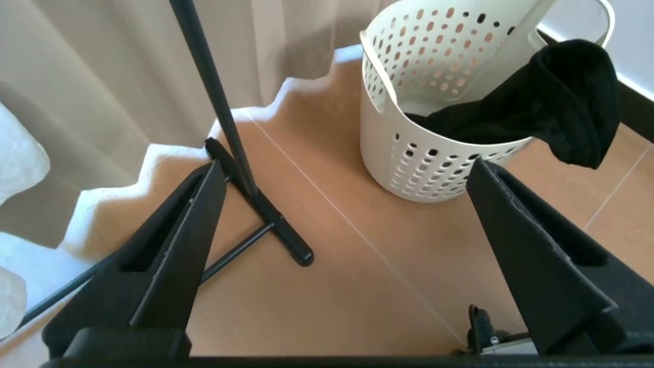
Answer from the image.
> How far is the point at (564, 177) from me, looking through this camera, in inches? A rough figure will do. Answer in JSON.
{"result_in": 33}
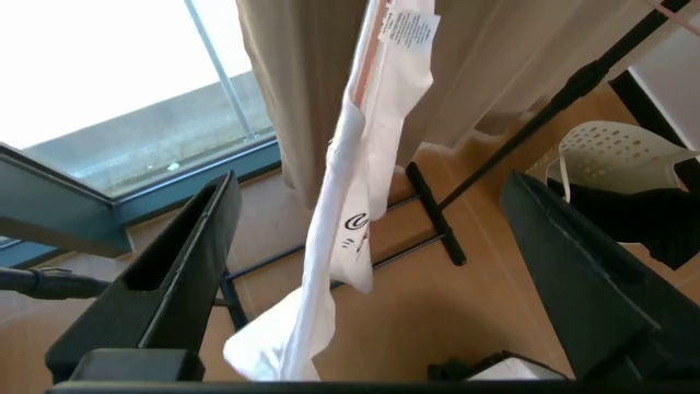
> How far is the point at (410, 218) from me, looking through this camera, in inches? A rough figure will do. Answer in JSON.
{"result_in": 48}
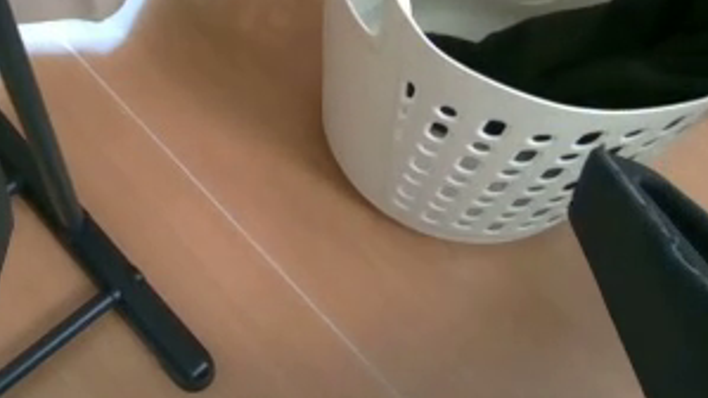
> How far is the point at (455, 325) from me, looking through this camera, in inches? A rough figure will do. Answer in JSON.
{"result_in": 31}
